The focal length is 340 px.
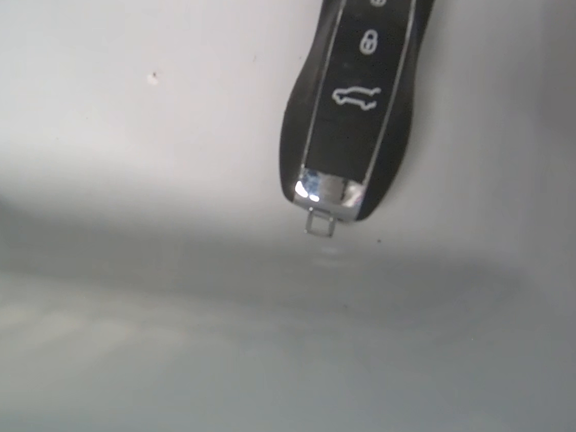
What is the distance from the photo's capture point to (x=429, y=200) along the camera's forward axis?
0.338ft

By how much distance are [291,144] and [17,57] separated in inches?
3.94

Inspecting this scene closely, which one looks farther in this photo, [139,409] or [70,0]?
[70,0]

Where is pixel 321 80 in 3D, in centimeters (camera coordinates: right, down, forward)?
(0.7, -3.1, 8.7)

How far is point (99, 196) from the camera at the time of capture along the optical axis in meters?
0.101

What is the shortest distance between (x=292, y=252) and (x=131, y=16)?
88 millimetres

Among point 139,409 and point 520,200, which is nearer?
point 139,409

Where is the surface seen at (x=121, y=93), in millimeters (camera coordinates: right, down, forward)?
(-54, -37, 103)

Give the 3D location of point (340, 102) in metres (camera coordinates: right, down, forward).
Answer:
(0.012, -0.026, 0.086)

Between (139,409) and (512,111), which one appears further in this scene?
(512,111)

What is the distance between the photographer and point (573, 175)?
10.4 cm

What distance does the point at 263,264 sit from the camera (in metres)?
0.100

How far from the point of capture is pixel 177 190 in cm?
10.1

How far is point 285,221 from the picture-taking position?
0.332ft

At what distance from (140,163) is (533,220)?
4.40 inches

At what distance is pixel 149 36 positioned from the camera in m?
0.105

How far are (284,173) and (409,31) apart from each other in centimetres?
4.4

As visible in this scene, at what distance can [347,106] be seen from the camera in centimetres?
8.6

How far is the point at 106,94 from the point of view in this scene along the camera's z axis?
10.3cm

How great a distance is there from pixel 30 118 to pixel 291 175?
0.293 ft

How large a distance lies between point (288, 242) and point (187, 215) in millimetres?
31
